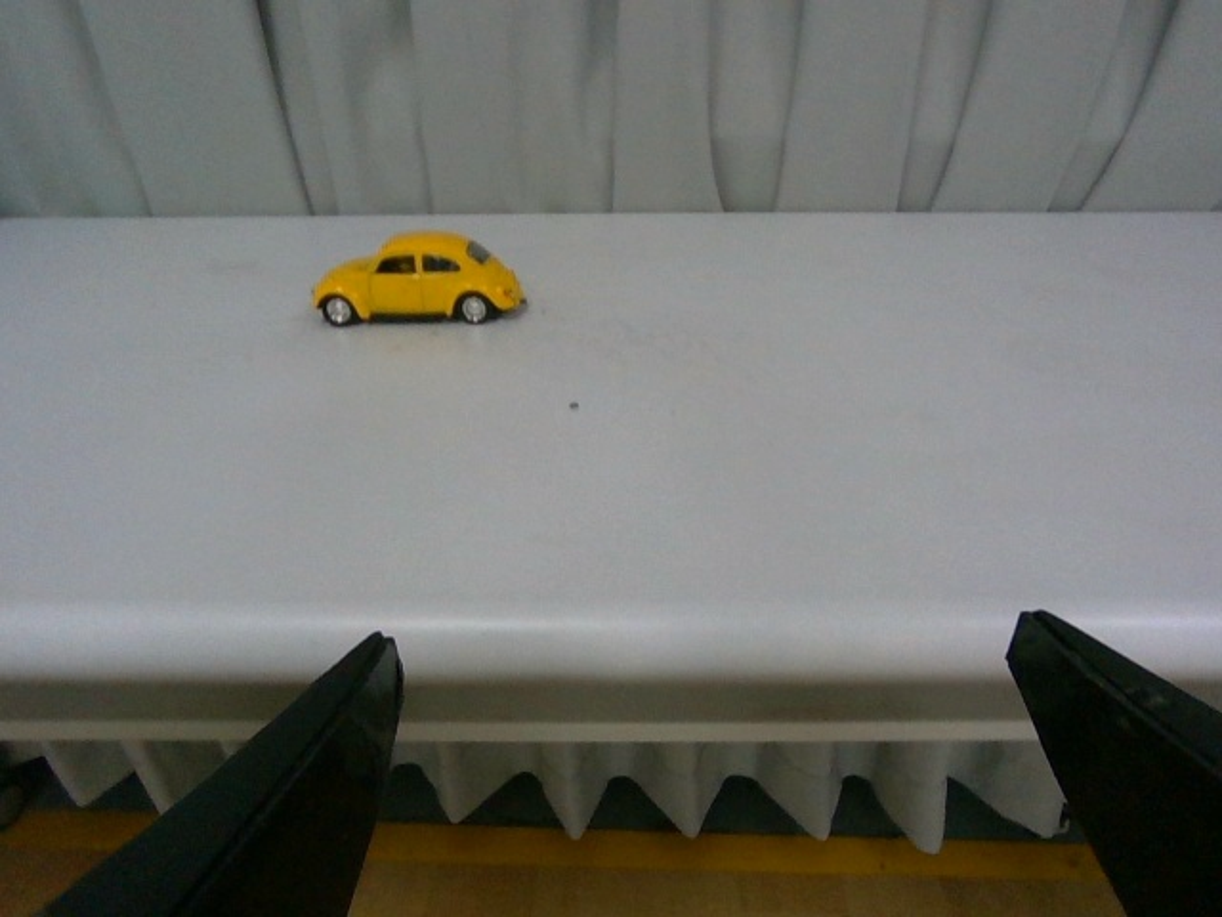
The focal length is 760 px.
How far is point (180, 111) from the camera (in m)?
0.590
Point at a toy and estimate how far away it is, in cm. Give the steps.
Pixel: (426, 272)
Edge pixels: (321, 279), (516, 277)
Apparent size = √((516 − 321)² + (279 − 277)²) = 195 px
Real size ≈ 11.9 cm
Distance from the camera = focal length × real size / apparent size = 760 × 11.9 / 195 = 46.4 cm
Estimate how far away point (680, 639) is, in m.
0.251
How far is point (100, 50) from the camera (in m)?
0.566
